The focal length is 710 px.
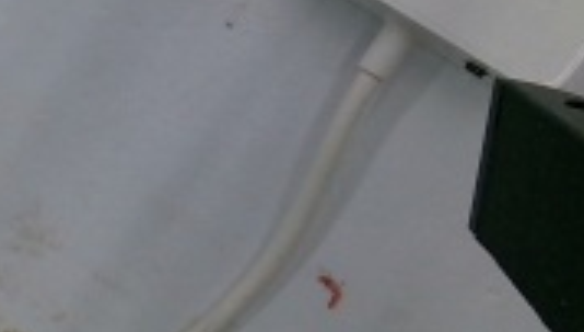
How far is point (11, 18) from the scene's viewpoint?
0.774 ft

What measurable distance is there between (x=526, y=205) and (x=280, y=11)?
0.141 metres

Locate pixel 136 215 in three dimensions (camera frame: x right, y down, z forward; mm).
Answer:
(-54, 17, 242)

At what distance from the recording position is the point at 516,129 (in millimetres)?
114

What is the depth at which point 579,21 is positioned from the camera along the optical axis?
0.205 meters

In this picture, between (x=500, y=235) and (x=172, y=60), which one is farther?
(x=172, y=60)

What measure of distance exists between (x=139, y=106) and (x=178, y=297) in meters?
0.066

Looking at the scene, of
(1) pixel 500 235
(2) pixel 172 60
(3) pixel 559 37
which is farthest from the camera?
(2) pixel 172 60

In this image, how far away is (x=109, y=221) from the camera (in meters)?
0.242

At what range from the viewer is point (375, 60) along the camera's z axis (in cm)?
21.8

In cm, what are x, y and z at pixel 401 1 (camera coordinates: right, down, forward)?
(3.0, -4.6, 20.4)

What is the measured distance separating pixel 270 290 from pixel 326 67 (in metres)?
0.076

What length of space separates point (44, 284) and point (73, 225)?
0.080ft

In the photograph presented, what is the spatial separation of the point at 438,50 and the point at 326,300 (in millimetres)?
87

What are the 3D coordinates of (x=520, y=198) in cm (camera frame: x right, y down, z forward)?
(3.2, 0.5, 11.3)

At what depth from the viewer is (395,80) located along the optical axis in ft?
0.773

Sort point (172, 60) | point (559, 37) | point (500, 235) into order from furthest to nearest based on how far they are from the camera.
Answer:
point (172, 60) > point (559, 37) > point (500, 235)

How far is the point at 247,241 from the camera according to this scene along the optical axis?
24.2 centimetres

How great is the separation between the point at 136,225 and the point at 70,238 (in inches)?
0.96

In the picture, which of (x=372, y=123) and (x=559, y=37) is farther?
(x=372, y=123)

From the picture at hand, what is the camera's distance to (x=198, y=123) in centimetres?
23.8

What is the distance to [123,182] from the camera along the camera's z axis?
0.790 ft

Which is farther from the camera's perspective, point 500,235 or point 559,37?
point 559,37
